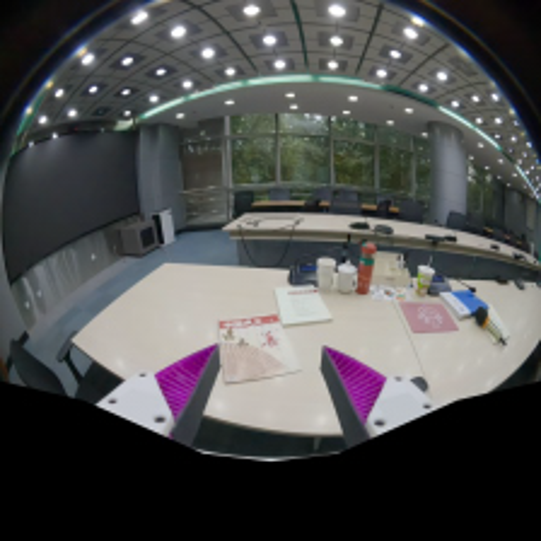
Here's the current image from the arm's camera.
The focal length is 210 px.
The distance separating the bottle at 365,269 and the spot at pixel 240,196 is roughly 458 cm.
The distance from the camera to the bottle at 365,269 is 84 cm.
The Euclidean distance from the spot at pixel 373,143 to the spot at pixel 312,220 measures 422 cm.
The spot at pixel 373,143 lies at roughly 444 cm from the camera.
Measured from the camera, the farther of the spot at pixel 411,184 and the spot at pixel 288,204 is the spot at pixel 411,184.
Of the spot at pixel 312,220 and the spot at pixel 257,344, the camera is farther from the spot at pixel 312,220.
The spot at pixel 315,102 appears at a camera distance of 331 cm.
